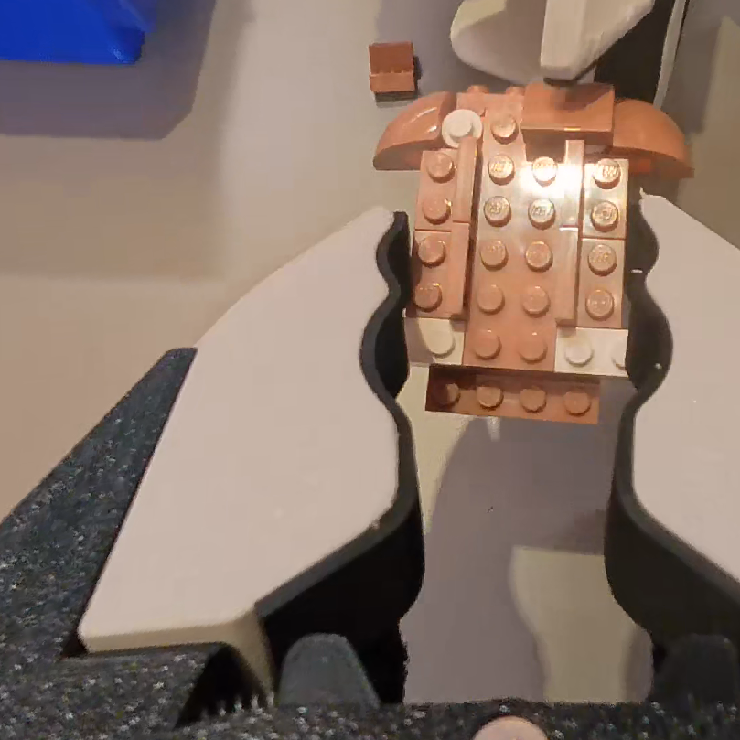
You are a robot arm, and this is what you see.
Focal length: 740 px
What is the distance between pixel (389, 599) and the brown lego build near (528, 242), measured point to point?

7.0 cm

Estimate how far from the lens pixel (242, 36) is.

28.5 cm

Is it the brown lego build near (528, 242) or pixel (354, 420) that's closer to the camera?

pixel (354, 420)

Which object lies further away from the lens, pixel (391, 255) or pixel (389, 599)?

pixel (391, 255)

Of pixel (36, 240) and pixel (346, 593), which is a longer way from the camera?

pixel (36, 240)

